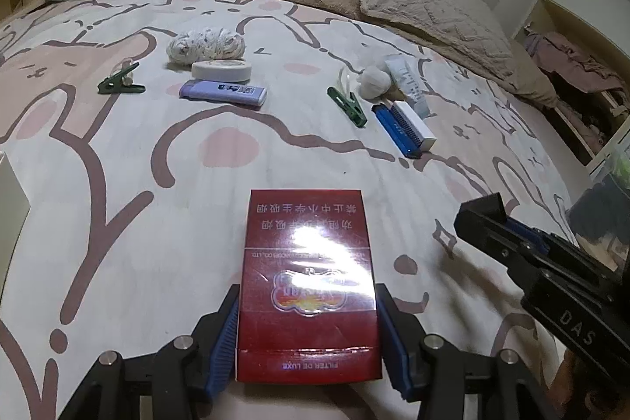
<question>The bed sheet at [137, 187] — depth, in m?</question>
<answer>0.14 meters</answer>
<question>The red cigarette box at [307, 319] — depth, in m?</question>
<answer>0.10 meters</answer>
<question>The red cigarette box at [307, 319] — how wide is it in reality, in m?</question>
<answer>0.05 meters</answer>
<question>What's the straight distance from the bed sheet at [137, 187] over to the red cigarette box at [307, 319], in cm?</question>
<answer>13 centimeters</answer>
